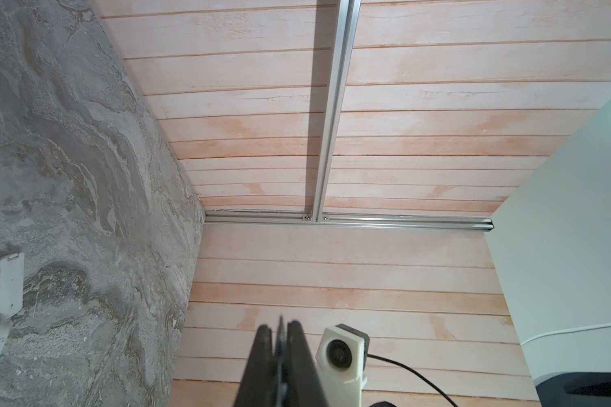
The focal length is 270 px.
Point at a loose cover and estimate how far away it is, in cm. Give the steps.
Position in the image: (9, 286)
Edge pixels: (8, 319), (12, 254)
Apparent span = sqrt((12 - 8)**2 + (319 - 254)**2) = 65 px
Real span ~ 6.3 cm
Depth = focal length * real span / apparent span = 270 * 6.3 / 65 = 26.2 cm
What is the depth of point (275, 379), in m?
0.08
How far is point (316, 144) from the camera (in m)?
0.68
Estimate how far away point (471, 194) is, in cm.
81.8
